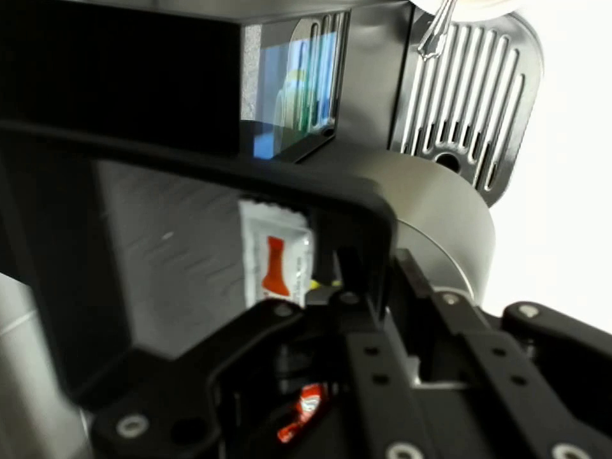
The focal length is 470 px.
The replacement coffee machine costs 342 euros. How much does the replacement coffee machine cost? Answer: 342 euros
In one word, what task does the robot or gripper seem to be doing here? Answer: Grasping
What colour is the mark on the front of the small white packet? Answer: The mark on the packet is red-orange.
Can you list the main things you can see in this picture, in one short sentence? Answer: I can see a black tray-like container, a small packet, a black gripper, a rounded metallic object and a slotted metal drip tray.
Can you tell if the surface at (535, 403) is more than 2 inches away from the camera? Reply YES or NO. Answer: YES
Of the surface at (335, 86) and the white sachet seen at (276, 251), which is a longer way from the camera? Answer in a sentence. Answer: Given the surface at (335, 86) and the white sachet seen at (276, 251), the farther one from the lens is the surface at (335, 86).
